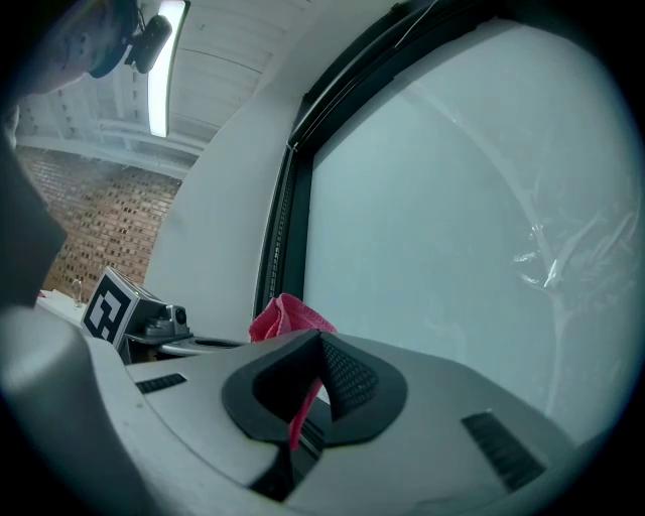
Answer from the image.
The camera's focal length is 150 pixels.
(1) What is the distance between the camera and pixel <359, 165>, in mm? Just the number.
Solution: 311
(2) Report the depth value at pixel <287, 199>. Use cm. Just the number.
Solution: 41.6
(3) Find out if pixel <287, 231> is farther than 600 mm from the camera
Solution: no
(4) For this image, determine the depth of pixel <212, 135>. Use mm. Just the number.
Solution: 1238
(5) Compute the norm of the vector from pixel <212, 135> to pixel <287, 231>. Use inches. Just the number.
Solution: 75.4
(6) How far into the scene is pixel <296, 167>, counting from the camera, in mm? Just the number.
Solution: 468
